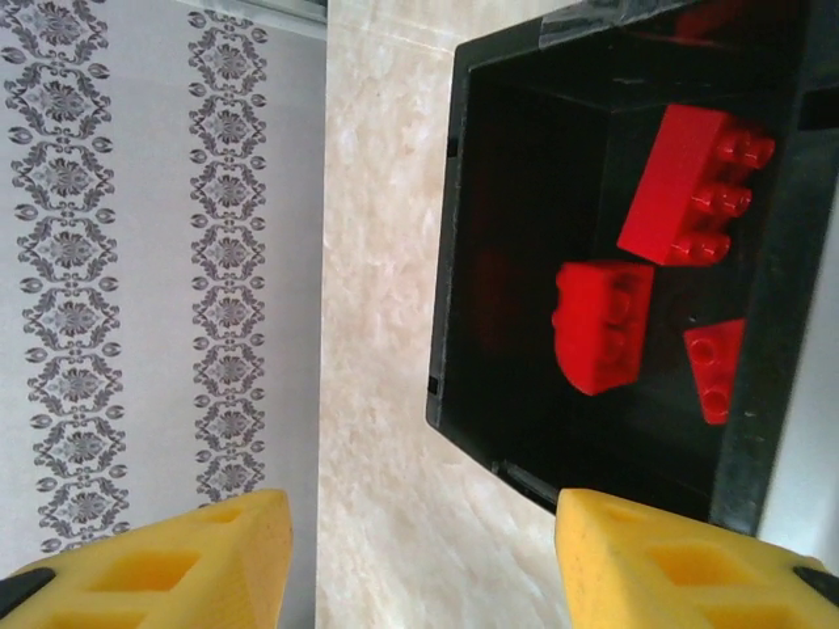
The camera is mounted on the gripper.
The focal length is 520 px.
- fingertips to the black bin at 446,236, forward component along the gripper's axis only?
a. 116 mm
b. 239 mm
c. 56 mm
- a
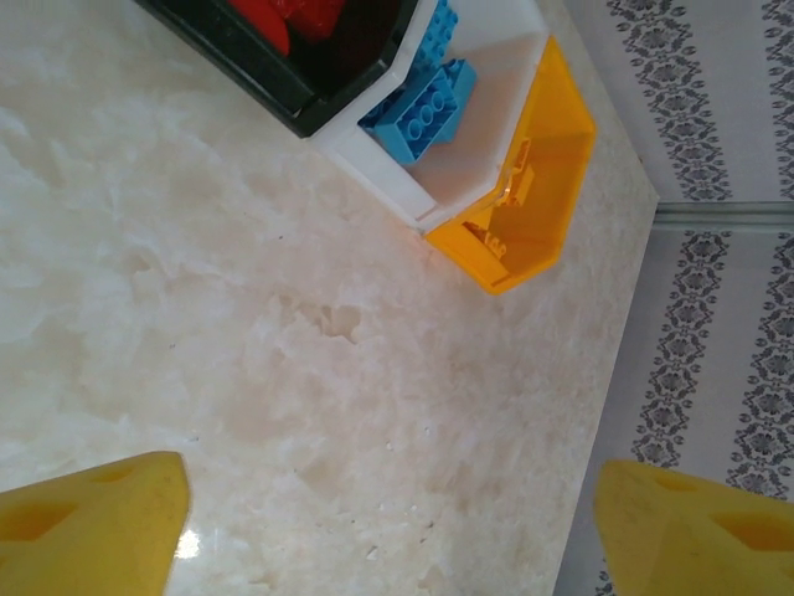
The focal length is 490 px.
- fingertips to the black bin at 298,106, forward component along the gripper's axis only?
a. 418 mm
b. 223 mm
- b
